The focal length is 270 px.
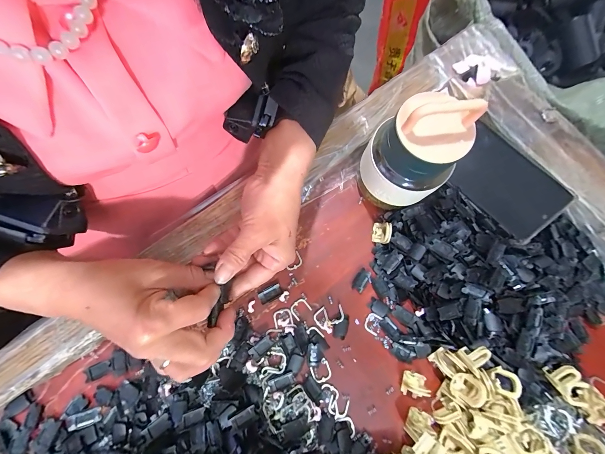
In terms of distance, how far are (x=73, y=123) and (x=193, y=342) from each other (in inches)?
6.19

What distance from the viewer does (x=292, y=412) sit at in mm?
250

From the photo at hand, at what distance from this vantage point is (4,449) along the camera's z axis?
0.24 m

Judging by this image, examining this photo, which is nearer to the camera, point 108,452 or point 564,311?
point 108,452

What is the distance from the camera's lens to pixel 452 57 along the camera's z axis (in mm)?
330

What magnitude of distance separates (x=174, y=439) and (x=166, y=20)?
0.30 meters

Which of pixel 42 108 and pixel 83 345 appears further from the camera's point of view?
pixel 83 345

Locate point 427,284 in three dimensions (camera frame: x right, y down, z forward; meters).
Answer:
(0.121, 0.056, 0.263)

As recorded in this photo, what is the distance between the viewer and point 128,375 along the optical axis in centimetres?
25.8

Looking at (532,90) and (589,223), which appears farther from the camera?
(532,90)

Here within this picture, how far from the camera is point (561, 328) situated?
26.6 cm

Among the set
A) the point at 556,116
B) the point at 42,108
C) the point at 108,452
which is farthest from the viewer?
the point at 556,116

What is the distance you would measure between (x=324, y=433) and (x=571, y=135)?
15.46 inches

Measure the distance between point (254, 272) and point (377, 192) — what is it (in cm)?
13.9

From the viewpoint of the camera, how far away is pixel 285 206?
0.739 ft

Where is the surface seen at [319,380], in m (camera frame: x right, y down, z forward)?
(0.016, 0.148, 0.262)

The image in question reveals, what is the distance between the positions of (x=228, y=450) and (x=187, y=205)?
0.787 ft

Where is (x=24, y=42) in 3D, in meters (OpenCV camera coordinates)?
(-0.123, -0.081, 0.120)

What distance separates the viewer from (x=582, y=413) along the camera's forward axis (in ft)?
0.83

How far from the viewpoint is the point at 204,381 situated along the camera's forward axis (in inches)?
9.97

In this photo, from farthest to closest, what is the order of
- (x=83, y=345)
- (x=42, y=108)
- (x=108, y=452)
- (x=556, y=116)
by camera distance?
(x=556, y=116), (x=83, y=345), (x=108, y=452), (x=42, y=108)

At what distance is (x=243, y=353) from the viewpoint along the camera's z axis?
0.26m

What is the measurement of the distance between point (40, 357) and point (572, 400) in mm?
489
